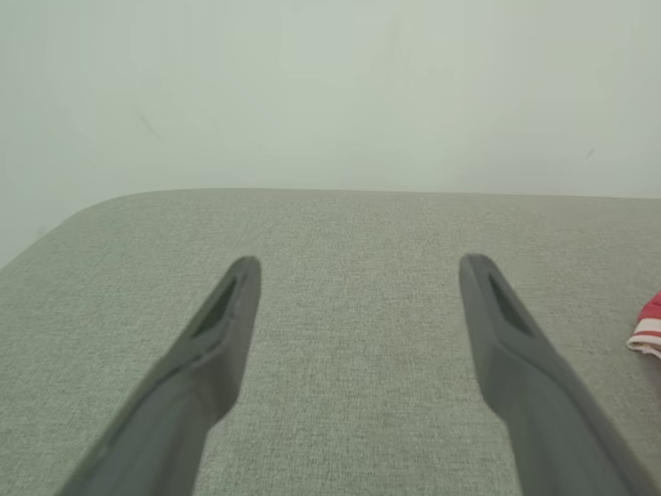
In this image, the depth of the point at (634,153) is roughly 0.638 m.
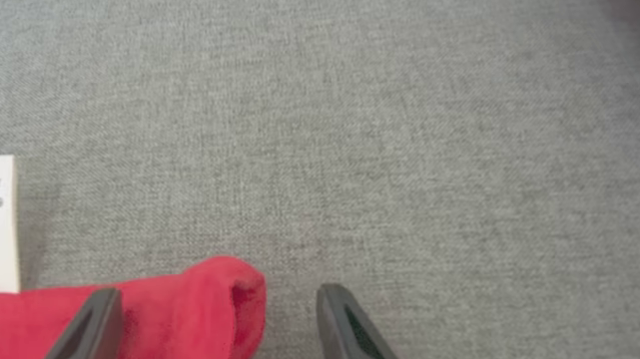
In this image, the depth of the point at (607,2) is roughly 0.182 m.
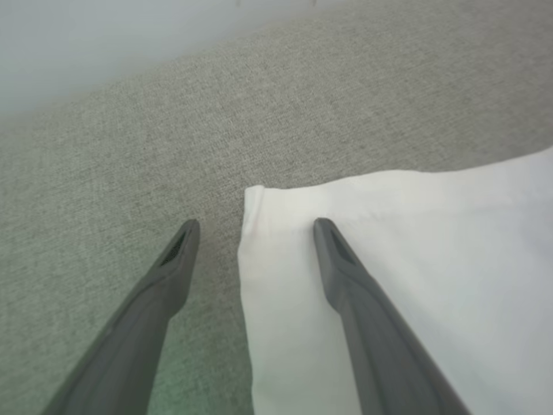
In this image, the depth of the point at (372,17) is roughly 0.188 m.
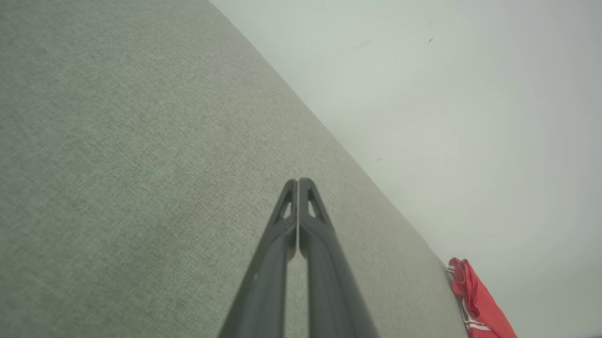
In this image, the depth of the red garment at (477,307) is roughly 0.529 m.
